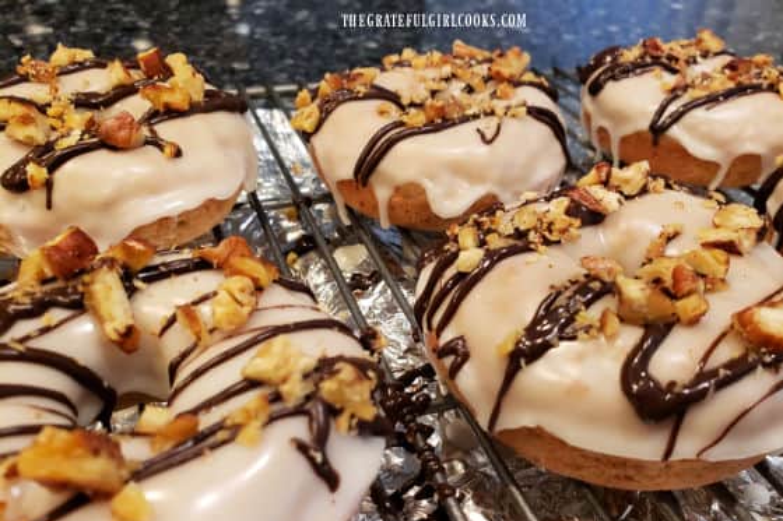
Query: which one closer to camera, the doughnut @ column 627, row 330 or the chopped walnut piece @ column 74, row 461? Tell me briefly.
Result: The chopped walnut piece is the nearer one.
Query: How long is the chopped walnut piece @ column 74, row 461, as best you can tell? Measure in m. Tell me briefly.
Result: close to 0.017 m
